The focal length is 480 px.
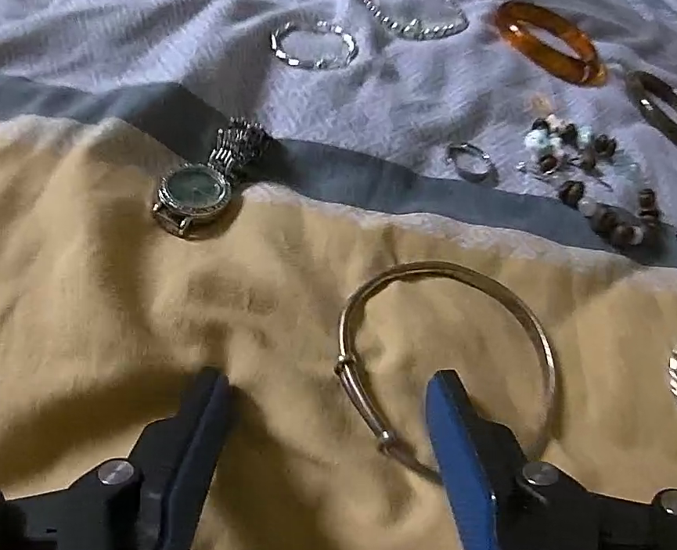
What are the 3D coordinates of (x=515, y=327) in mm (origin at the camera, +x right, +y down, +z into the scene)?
(56, 17, 144)

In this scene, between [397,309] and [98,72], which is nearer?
[397,309]

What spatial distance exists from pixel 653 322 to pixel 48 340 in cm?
20.3

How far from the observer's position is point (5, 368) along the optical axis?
105 mm

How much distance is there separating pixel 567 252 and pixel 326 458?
0.12 m

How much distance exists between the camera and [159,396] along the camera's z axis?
0.371 ft

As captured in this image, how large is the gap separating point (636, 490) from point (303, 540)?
10.0 centimetres

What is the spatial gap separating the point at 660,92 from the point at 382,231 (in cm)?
27.5

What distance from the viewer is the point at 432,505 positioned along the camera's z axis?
107mm

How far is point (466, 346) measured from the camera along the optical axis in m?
0.14

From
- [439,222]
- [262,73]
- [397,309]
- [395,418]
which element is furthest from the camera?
[262,73]

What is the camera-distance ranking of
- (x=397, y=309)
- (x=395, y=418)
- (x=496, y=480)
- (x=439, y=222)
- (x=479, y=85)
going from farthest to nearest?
(x=479, y=85), (x=439, y=222), (x=397, y=309), (x=395, y=418), (x=496, y=480)

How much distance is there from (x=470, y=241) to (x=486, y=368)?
0.155 ft

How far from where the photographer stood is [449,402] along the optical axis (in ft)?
0.34

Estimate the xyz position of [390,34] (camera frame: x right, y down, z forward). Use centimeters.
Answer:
(2.7, -12.1, 22.1)

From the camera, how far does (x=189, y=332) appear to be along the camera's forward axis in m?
0.12

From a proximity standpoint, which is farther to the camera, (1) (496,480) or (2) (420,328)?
(2) (420,328)

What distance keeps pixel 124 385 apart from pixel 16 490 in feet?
0.14

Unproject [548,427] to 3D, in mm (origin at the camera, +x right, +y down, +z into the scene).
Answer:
(61, 45, 127)

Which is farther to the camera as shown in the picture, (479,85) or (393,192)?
(479,85)

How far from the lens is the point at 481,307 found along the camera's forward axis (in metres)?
0.14

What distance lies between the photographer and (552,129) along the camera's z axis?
20.2 cm

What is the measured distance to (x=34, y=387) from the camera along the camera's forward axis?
104 millimetres
